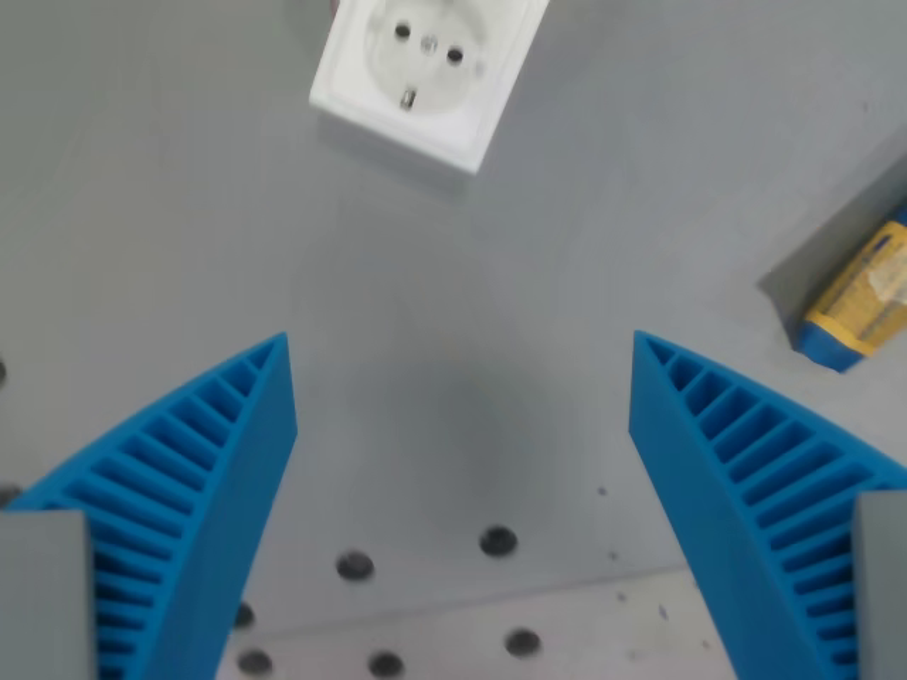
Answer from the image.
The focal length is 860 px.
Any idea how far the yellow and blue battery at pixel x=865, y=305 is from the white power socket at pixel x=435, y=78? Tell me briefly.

Straight line: 18.2 centimeters.

